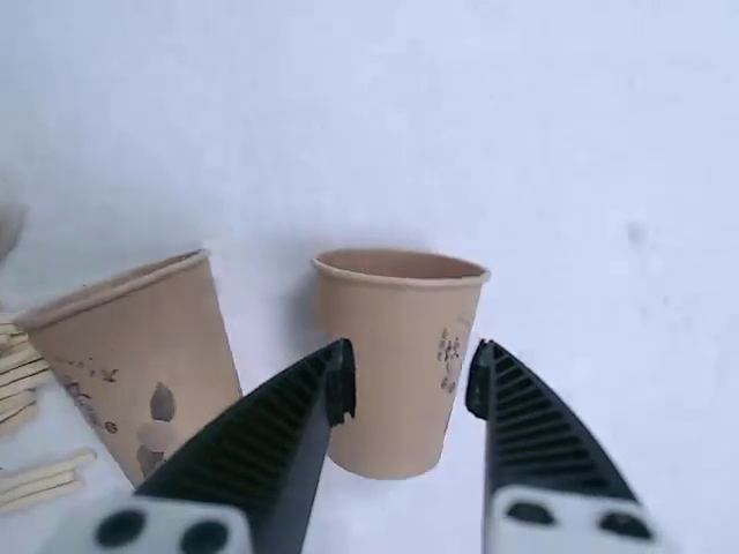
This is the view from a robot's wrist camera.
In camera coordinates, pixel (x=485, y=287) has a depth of 26 centimetres.
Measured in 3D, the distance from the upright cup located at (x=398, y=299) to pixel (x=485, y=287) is 9 centimetres.
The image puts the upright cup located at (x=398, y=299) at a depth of 19 centimetres.
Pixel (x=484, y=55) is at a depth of 26 centimetres.
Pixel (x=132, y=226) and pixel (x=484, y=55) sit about 19 centimetres from each other.
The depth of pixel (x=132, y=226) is 25 centimetres.
